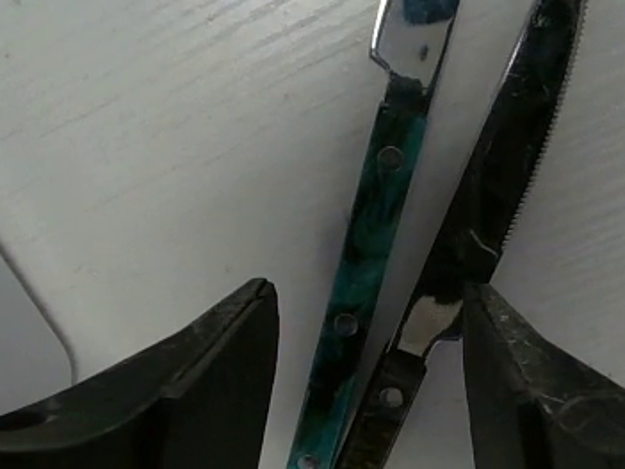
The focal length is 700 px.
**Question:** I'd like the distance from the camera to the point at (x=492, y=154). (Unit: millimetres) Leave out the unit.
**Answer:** 165

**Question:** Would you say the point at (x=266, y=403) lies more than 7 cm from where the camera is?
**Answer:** yes

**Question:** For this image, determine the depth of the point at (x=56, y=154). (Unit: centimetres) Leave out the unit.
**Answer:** 18.9

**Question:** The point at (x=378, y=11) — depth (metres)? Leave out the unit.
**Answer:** 0.160

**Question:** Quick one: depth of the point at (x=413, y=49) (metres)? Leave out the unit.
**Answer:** 0.160

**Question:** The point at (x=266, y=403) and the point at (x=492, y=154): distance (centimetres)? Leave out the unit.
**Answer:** 7.8

